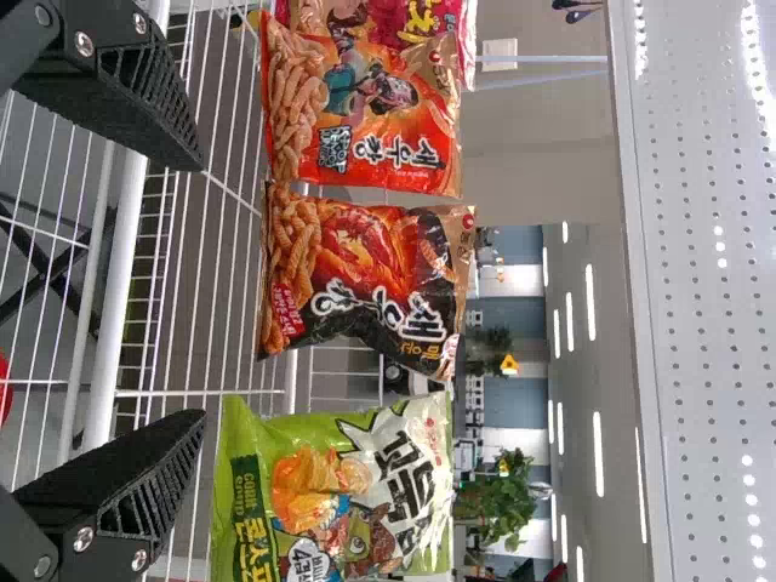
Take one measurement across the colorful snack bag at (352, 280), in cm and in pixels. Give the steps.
Real size ≈ 18.8 cm
Endpoints: (263, 270), (465, 294)
Size in the image = √((465 − 263)² + (294 − 270)²) = 203 px
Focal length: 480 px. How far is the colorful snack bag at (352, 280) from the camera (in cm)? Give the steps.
Depth = focal length × real size ÷ size in the image = 480 × 18.8 ÷ 203 = 44.5 cm
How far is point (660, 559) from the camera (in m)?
0.400
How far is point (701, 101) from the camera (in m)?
0.476
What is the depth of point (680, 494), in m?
0.410
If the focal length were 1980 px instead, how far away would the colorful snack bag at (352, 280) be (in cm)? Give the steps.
Depth = focal length × real size ÷ size in the image = 1980 × 18.8 ÷ 203 = 183.4 cm
